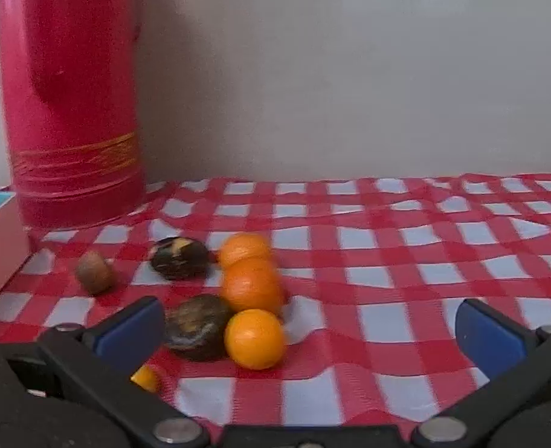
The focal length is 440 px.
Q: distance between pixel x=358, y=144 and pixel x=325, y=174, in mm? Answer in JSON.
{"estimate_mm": 53}
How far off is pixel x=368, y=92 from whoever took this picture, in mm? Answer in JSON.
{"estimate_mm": 492}
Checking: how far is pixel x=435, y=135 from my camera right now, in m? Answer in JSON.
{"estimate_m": 0.507}
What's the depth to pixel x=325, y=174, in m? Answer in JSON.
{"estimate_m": 0.529}
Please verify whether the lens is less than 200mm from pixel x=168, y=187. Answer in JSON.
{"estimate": false}
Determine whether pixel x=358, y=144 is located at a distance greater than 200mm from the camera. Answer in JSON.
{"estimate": true}
